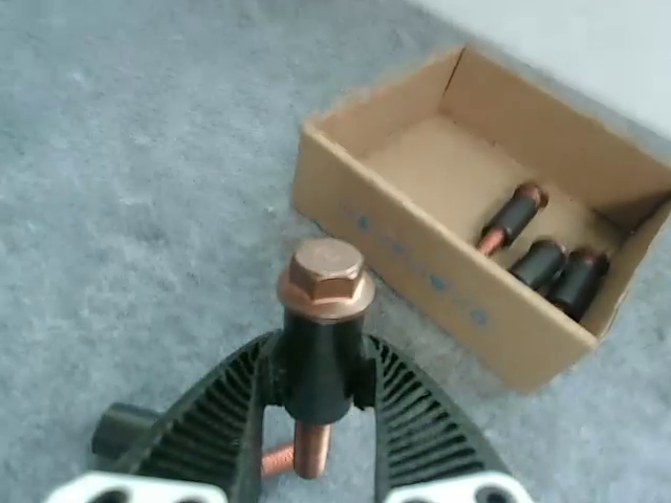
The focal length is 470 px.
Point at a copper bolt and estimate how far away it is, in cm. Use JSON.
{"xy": [310, 439], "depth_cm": 12.4}
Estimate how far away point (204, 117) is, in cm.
28.4
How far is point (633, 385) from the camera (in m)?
0.228
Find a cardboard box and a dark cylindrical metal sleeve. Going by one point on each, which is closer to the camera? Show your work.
Cardboard box: pixel (406, 168), depth ≈ 29.1 cm
Dark cylindrical metal sleeve: pixel (543, 261), depth ≈ 24.1 cm
Comparison: 24.1 < 29.1
Closer: dark cylindrical metal sleeve
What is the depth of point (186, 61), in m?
0.315
